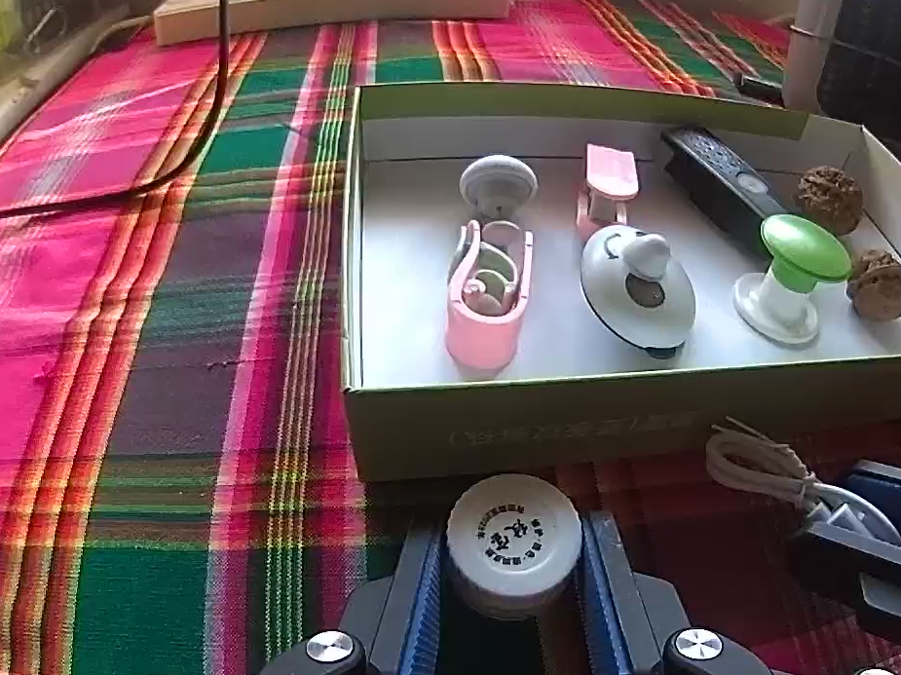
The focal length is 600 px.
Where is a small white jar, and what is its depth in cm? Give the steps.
Position in the image: (512, 540)
Opposite edges: (514, 474), (514, 618)
Size in the image = 618 - 474 = 144 px
True size ~ 2.9 cm
Depth = focal length * true size / size in the image = 600 * 2.9 / 144 = 12.1 cm
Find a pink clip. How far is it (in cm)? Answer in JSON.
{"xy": [486, 289], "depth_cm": 16.2}
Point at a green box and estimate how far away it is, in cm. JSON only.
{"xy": [605, 416], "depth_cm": 13.2}
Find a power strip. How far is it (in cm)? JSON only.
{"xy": [335, 0], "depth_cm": 33.3}
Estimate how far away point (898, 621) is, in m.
0.094
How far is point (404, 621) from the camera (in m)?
0.084
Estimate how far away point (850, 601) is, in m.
0.107
